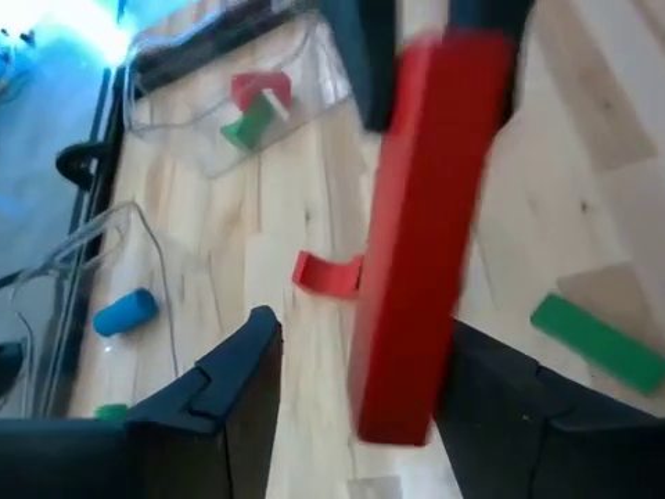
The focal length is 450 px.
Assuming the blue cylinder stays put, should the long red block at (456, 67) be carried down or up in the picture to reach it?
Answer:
down
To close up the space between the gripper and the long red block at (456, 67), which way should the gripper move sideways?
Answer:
right
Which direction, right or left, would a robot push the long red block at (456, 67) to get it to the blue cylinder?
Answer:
left
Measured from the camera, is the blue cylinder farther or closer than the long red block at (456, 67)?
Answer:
farther
